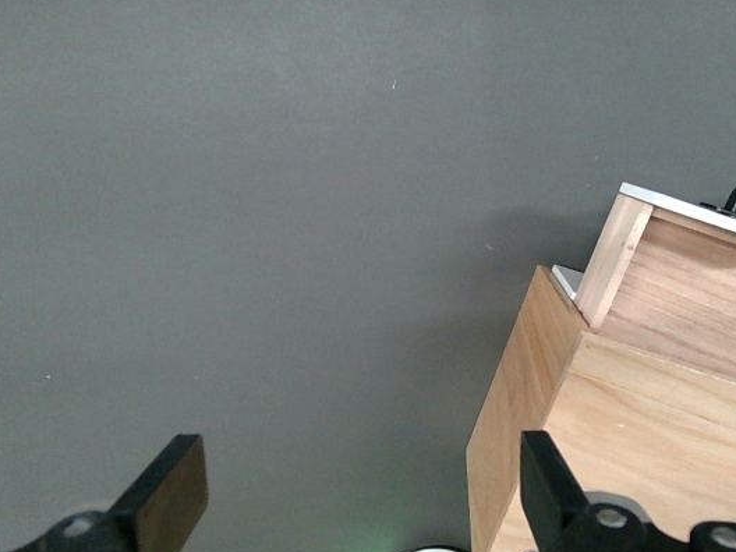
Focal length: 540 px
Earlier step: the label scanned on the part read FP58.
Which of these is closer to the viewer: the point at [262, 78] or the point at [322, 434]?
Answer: point at [262, 78]
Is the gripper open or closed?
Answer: The gripper is open.
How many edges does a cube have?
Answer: A cube has 12 edges.
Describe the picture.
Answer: Two black gripper fingers reach in from the bottom over a plain grey surface, with a light wooden box-like piece of furniture on the right.
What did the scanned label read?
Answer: The scanned label read FP58.
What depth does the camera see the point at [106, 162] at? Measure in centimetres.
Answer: 63.5
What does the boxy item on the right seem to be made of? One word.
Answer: Wood
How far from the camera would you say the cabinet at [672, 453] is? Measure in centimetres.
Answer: 41.5
